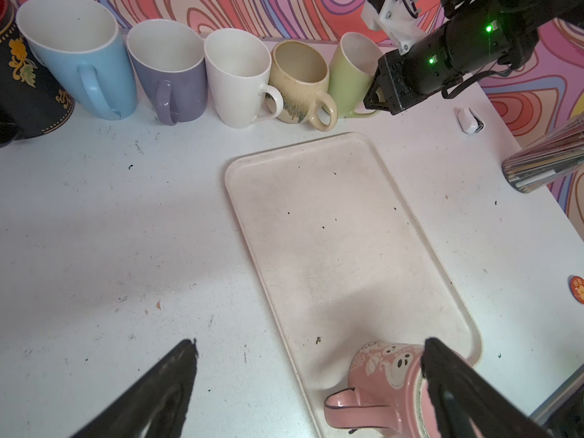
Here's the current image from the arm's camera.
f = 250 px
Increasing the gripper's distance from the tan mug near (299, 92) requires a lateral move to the right.
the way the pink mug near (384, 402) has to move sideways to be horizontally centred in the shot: left.
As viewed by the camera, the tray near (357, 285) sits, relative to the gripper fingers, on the right.
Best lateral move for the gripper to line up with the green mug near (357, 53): right.
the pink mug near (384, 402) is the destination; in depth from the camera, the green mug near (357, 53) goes closer
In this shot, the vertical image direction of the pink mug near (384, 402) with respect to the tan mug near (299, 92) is down.
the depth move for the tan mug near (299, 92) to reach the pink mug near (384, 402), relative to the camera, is closer
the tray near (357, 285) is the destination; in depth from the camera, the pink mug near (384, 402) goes farther
